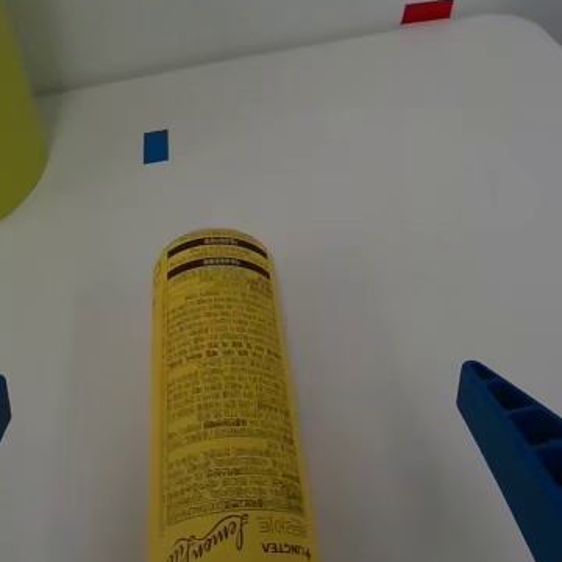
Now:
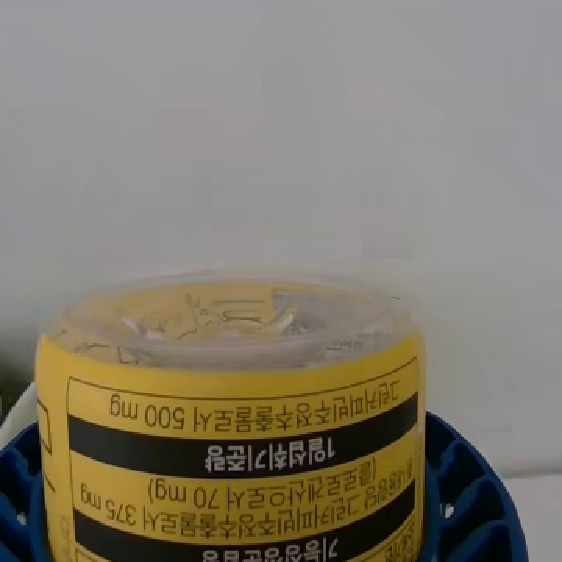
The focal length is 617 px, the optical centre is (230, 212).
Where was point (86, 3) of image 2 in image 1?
out of view
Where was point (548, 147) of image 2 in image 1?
out of view
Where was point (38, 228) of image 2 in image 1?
out of view
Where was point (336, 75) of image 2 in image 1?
out of view
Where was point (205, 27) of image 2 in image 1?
out of view
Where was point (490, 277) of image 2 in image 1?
out of view
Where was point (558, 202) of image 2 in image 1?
out of view
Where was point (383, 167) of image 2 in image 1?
out of view
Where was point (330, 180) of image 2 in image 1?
out of view
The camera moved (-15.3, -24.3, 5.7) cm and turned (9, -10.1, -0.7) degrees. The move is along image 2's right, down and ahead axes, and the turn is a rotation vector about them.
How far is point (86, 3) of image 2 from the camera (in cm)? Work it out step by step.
Same point in image 1: out of view, so can't triangulate
Estimated depth ≈ 27.7 cm
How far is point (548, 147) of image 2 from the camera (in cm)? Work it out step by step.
Same point in image 1: out of view, so can't triangulate
Estimated depth ≈ 31.9 cm
